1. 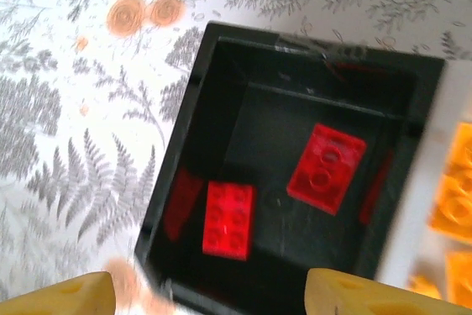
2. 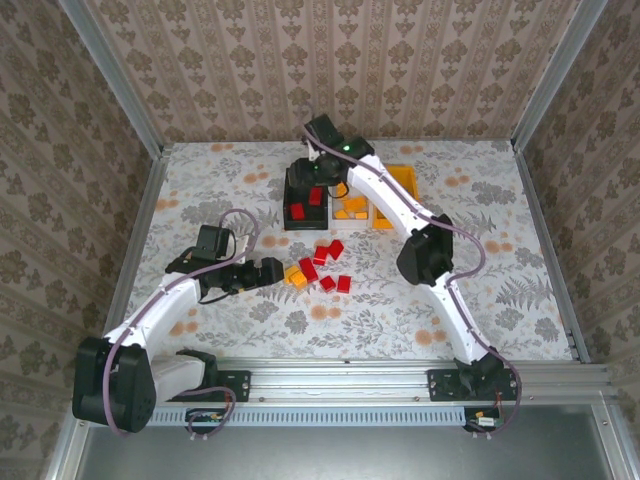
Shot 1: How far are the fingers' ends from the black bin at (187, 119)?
10.9cm.
